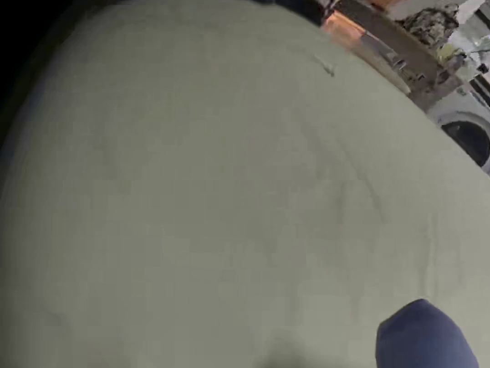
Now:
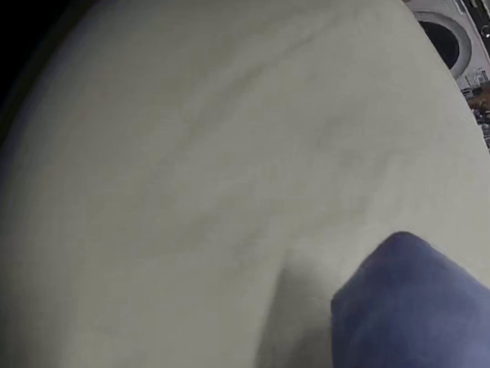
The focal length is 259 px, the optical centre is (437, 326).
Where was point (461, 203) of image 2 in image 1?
out of view
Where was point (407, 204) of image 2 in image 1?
out of view
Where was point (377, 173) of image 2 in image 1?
[481, 350]
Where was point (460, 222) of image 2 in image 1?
out of view
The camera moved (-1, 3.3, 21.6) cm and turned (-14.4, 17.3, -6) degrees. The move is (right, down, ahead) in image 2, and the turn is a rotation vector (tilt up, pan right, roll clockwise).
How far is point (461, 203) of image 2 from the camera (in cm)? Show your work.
In image 1: out of view, so can't triangulate
Estimated depth ≈ 30.1 cm
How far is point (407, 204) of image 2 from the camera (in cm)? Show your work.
In image 1: out of view, so can't triangulate
Estimated depth ≈ 16.3 cm
